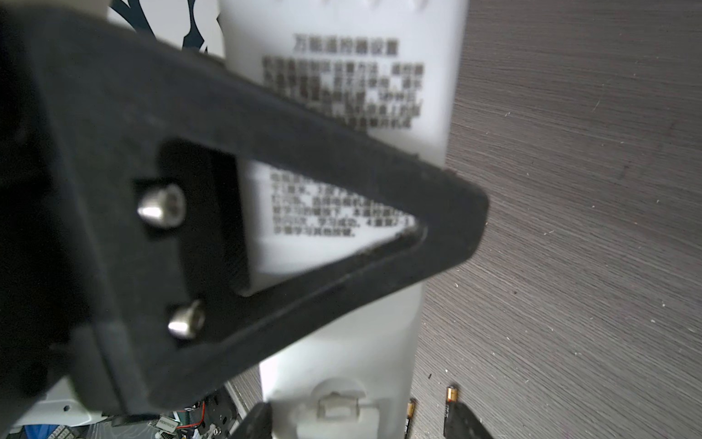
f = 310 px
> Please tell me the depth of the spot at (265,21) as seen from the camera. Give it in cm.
5.9 cm
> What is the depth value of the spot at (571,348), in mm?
254 mm
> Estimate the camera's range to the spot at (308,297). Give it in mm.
67 mm
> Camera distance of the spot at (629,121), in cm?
28.7 cm
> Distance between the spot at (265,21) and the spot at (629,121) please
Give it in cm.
36.5 cm
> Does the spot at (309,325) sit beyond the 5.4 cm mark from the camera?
yes
